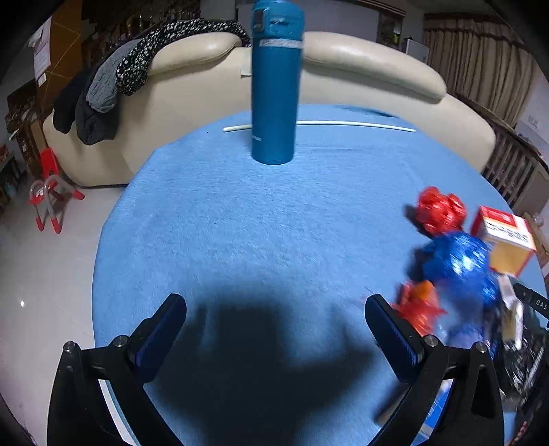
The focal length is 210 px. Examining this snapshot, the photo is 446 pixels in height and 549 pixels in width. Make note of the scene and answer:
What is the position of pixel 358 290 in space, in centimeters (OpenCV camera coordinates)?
(6.9, 4.5, 15.8)

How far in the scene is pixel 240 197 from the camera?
0.227 meters

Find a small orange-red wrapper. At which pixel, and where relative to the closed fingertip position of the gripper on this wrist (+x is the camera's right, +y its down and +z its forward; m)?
(420,308), offset (0.107, 0.019, -0.012)

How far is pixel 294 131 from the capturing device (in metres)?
0.268

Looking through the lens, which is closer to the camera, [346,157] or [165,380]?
[165,380]

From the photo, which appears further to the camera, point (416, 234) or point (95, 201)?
point (95, 201)

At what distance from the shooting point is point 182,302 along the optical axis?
100 millimetres

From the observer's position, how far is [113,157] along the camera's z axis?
80.6 centimetres

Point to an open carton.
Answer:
(504, 240)

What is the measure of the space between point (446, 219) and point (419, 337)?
18.0 centimetres

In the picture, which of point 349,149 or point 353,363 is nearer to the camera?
point 353,363

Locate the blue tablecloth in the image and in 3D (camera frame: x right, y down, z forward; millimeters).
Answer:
(240, 222), at (-32, -12, 202)

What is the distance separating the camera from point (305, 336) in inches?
5.27

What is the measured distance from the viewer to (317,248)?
185 mm

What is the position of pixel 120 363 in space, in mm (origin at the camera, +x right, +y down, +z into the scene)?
(-52, 44, 47)

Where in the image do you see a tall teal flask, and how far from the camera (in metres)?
[274,92], 0.212 metres

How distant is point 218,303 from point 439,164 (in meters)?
0.500

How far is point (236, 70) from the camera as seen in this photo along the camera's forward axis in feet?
1.665

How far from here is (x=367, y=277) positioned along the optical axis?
166 mm

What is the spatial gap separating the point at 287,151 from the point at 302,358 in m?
0.252

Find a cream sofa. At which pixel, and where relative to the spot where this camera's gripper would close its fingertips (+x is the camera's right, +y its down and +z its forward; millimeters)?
(343,79), offset (211, -505, 351)

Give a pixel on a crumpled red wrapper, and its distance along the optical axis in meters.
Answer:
(439, 210), 0.175 meters

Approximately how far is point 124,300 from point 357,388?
190 millimetres
